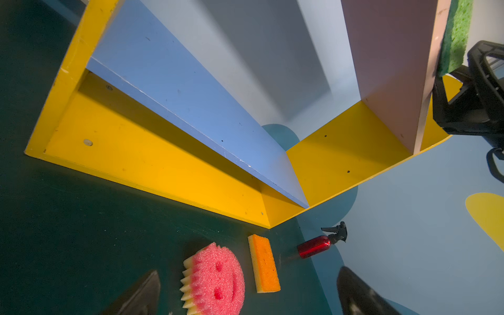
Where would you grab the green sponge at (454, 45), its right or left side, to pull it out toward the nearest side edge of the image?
right
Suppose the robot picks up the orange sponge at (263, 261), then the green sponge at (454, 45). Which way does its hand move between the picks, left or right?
right
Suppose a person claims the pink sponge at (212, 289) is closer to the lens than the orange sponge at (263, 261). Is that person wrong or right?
right
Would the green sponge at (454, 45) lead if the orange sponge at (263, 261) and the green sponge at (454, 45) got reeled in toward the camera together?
yes
